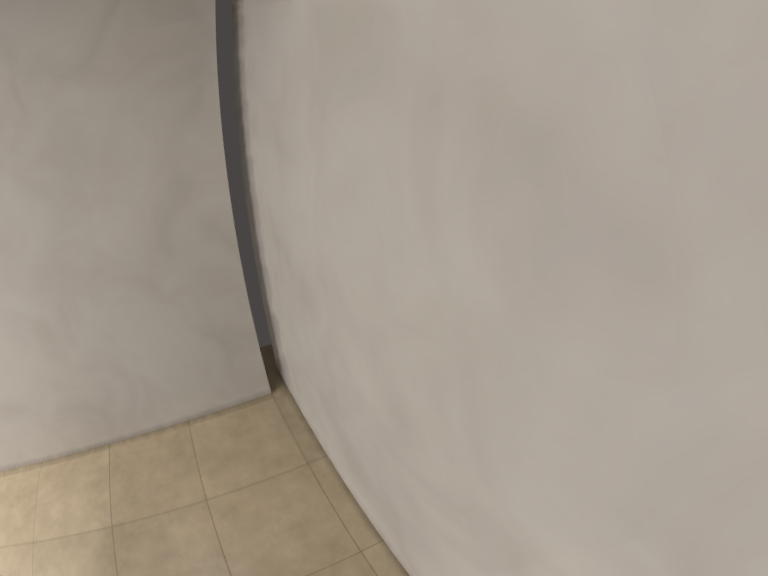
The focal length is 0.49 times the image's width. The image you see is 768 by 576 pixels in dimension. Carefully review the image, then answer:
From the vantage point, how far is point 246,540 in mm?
1405

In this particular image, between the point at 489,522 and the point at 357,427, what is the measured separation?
669 mm

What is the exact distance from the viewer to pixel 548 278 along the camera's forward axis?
16.15 inches

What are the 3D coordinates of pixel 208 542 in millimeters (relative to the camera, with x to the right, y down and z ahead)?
(-846, 1226, 1363)

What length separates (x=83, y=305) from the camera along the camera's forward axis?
1486 mm

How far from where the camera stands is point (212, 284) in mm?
1858

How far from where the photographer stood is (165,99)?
4.462ft

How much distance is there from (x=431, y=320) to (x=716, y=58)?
57.3 centimetres

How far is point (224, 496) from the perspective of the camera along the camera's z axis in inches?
63.66

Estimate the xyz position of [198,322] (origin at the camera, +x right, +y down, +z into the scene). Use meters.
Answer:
(-1.032, 0.192, 1.892)

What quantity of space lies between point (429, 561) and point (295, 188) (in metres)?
1.324

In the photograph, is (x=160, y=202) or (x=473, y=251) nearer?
(x=473, y=251)

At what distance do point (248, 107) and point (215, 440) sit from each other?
72.71 inches

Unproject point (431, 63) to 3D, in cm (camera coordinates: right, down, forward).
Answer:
(6.9, -32.5, 47.0)

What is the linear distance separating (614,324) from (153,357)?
7.100 feet

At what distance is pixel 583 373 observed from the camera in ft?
1.286

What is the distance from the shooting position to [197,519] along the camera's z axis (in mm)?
1469

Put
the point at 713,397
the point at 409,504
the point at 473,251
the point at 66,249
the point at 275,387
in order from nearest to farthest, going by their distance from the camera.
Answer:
1. the point at 713,397
2. the point at 473,251
3. the point at 409,504
4. the point at 66,249
5. the point at 275,387

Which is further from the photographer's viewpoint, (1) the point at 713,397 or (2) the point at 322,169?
(2) the point at 322,169

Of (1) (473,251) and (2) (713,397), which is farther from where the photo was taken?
(1) (473,251)

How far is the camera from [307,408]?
6.504 ft

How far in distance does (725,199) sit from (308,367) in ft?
5.320

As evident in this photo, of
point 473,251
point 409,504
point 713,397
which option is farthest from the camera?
point 409,504
